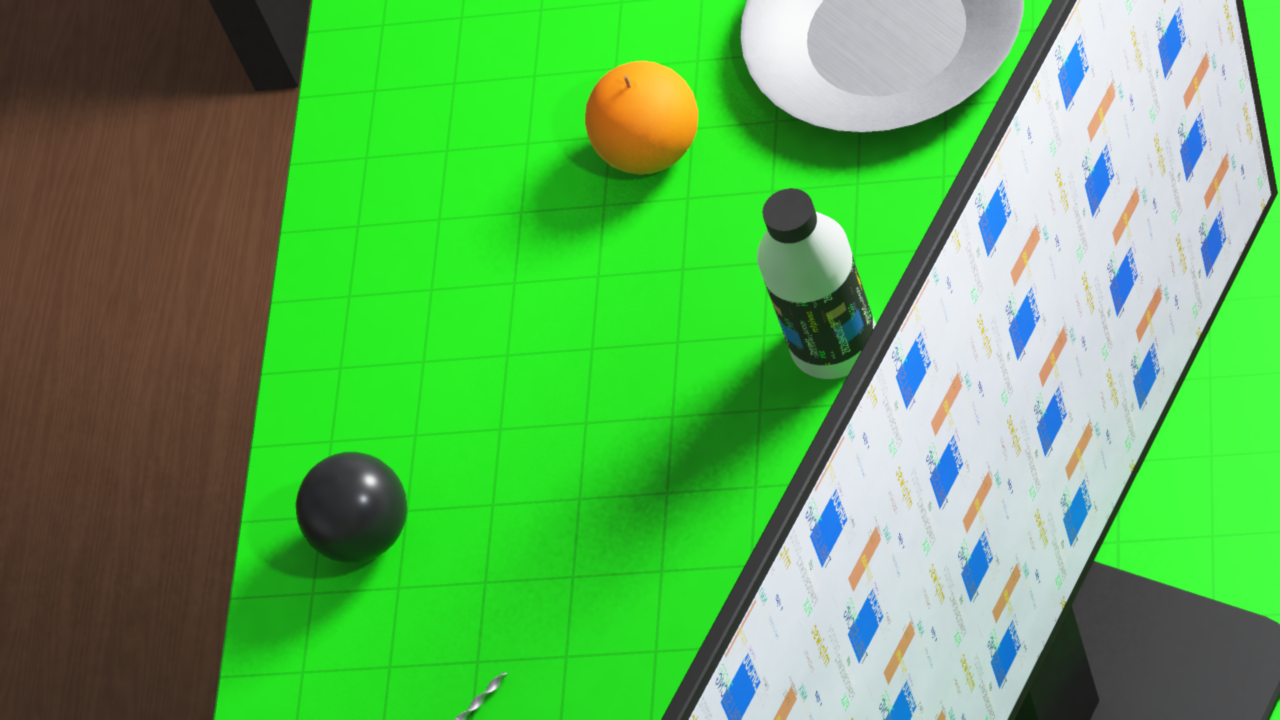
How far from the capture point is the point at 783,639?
1.831 meters

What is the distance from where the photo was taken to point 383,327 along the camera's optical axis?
8.379 feet

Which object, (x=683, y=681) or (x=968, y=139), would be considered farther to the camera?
(x=968, y=139)

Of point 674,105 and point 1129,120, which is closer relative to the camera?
point 1129,120

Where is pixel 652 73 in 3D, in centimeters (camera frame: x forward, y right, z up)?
(253.5, 0.8, 17.7)

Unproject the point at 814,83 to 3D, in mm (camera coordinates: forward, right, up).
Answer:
(2571, 110, 174)

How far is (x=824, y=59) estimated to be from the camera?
8.479ft

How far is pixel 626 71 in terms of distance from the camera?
2539mm

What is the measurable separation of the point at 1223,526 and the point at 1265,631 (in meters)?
0.080

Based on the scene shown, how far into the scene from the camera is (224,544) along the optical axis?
11.576ft

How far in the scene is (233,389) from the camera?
361.8cm

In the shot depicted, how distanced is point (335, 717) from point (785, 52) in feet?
1.706

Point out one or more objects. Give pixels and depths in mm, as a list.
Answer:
- ball (351, 507): 2410 mm

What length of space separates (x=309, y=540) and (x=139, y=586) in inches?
44.18

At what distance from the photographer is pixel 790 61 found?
8.474 feet

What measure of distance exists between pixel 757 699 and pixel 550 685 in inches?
22.39

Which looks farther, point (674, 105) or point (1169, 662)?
point (674, 105)

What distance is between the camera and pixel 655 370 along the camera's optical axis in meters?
2.488
